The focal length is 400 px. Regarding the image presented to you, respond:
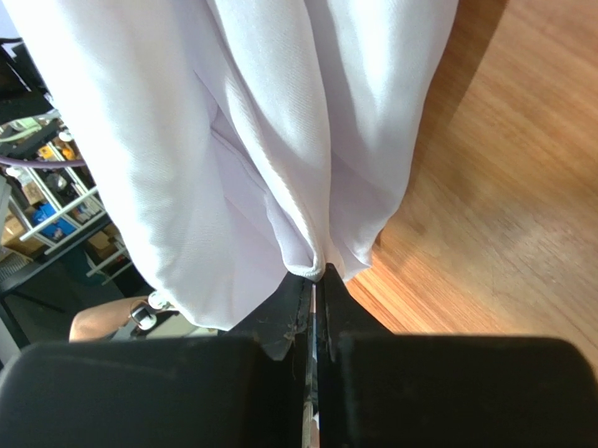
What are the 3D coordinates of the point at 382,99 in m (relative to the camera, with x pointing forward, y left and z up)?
(0.085, -0.018, 0.026)

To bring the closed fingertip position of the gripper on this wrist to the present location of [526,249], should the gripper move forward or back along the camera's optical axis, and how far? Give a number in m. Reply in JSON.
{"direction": "back", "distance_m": 0.054}

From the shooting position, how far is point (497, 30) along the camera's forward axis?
66 mm

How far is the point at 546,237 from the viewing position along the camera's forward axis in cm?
8.8

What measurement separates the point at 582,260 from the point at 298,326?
0.06 metres

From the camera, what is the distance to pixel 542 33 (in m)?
0.06

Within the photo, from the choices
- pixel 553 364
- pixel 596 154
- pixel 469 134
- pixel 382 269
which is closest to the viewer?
pixel 553 364

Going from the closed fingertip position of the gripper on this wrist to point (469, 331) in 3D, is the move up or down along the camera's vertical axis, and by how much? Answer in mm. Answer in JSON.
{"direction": "down", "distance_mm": 25}

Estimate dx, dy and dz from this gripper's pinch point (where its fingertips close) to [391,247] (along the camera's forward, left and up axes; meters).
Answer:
(0.010, -0.030, 0.007)

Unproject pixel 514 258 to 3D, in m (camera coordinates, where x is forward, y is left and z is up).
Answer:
(0.102, -0.056, -0.009)

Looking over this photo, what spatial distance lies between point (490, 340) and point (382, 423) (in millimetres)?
12

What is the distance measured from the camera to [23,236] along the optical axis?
12.928 ft

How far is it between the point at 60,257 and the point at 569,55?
4.75 metres

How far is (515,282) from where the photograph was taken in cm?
10.8

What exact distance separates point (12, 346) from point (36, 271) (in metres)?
0.73

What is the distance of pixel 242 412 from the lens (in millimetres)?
36

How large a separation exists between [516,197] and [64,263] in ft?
15.73

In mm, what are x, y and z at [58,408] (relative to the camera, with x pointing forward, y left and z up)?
(32, 19, -14)

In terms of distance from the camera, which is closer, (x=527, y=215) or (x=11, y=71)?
(x=527, y=215)

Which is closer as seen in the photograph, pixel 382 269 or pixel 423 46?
pixel 423 46

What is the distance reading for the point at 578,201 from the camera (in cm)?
7.5

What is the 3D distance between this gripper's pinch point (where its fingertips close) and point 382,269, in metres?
0.05

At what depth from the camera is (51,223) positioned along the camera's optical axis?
4.02m

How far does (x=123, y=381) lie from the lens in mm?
33

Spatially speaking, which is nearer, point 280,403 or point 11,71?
point 280,403

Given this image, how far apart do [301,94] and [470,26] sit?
0.114 feet

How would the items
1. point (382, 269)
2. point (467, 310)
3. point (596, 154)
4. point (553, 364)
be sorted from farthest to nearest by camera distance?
point (382, 269) → point (467, 310) → point (596, 154) → point (553, 364)
